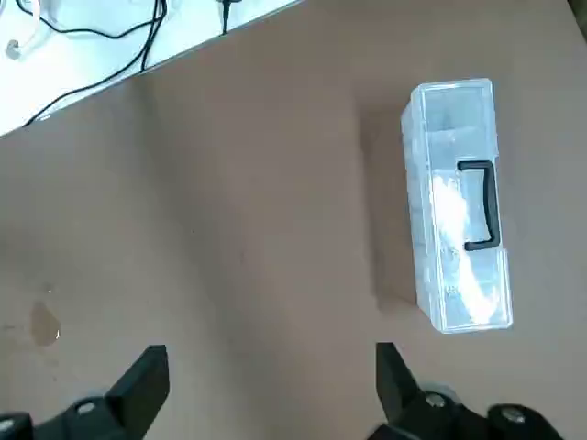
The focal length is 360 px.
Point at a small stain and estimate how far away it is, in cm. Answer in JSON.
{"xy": [46, 325], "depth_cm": 65.1}
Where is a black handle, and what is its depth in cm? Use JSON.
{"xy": [490, 192], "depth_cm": 51.1}
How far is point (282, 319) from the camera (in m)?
0.629
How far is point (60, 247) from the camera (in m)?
0.647
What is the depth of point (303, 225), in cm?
62.5
